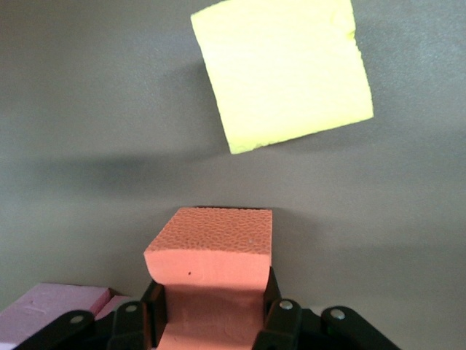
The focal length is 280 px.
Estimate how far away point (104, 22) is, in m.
0.177
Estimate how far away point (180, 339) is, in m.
0.138
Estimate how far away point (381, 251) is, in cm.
18.2
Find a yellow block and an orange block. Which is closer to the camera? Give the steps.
Yellow block: pixel (284, 69), depth ≈ 10.9 cm
Orange block: pixel (211, 240), depth ≈ 13.4 cm
Depths: 10.9 < 13.4
Closer: yellow block
